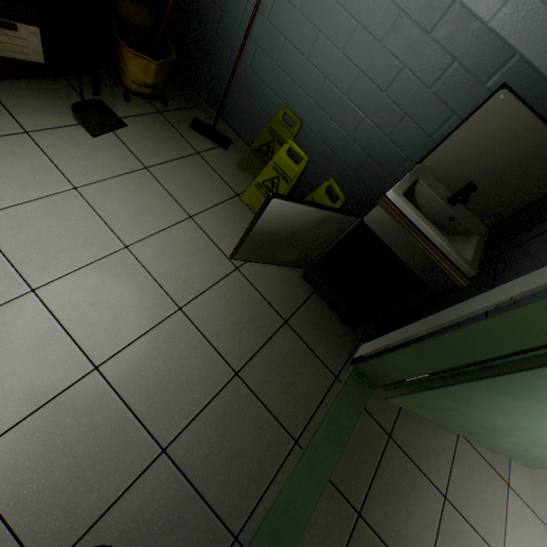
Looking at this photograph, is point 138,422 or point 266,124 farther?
point 266,124

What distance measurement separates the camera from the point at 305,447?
1620 millimetres

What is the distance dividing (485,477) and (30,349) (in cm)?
297

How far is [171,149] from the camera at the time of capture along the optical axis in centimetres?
229

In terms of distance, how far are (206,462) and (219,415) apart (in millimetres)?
208

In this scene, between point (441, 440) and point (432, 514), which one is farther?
point (441, 440)

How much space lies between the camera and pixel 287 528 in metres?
1.40

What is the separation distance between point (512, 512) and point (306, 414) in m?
1.73

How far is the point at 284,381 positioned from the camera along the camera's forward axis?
5.84 feet

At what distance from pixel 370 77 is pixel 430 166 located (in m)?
0.68

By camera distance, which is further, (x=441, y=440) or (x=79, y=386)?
(x=441, y=440)

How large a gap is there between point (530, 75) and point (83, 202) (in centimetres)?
250

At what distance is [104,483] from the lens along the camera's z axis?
1.21 meters

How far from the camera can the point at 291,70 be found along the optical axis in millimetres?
2067

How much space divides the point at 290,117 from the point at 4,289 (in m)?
2.09

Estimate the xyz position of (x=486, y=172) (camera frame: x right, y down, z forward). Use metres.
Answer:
(1.24, -0.59, 1.68)

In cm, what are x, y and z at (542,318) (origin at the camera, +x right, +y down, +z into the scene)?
(110, 18, 120)

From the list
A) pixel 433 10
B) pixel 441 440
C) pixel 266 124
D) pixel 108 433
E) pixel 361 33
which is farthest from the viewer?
pixel 266 124

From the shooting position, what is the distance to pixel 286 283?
2.16 metres

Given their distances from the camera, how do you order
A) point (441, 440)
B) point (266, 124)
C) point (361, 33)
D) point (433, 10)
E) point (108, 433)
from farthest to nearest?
point (266, 124)
point (441, 440)
point (361, 33)
point (433, 10)
point (108, 433)

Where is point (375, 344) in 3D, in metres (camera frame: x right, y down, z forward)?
(0.69, 0.48, 1.99)

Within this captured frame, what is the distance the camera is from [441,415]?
1981 millimetres

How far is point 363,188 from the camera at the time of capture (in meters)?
2.18
